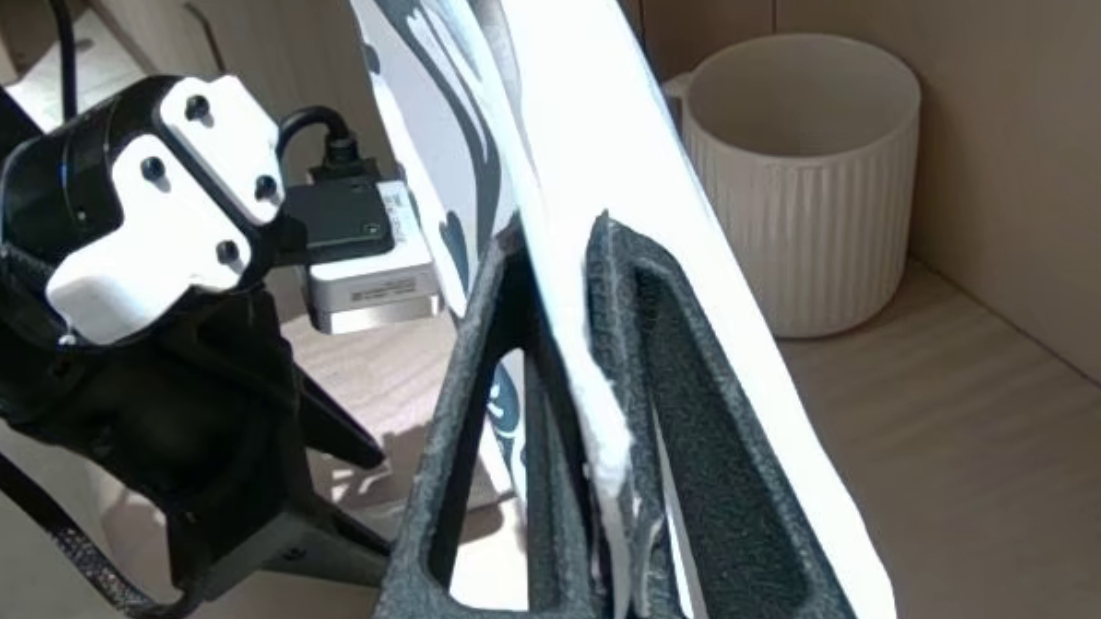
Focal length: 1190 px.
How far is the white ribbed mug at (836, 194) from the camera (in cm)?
49.4
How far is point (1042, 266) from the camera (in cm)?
45.3
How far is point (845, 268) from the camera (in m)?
0.470
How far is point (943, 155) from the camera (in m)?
0.478
